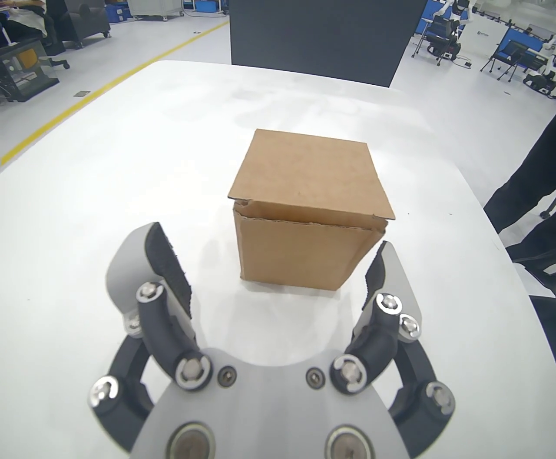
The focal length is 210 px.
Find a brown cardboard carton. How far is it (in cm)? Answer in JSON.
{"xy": [311, 206], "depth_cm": 10.2}
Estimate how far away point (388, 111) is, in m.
0.381
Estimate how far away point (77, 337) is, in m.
0.135
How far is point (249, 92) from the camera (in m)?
0.386
